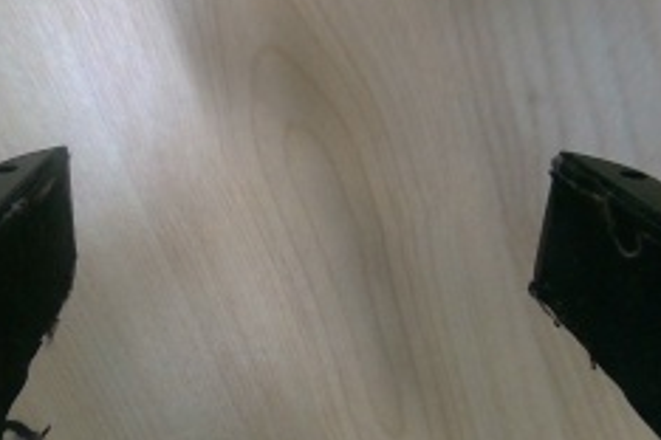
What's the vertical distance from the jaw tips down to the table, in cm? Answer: 5.1
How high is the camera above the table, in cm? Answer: 15.7
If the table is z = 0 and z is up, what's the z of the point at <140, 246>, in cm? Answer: 0.0
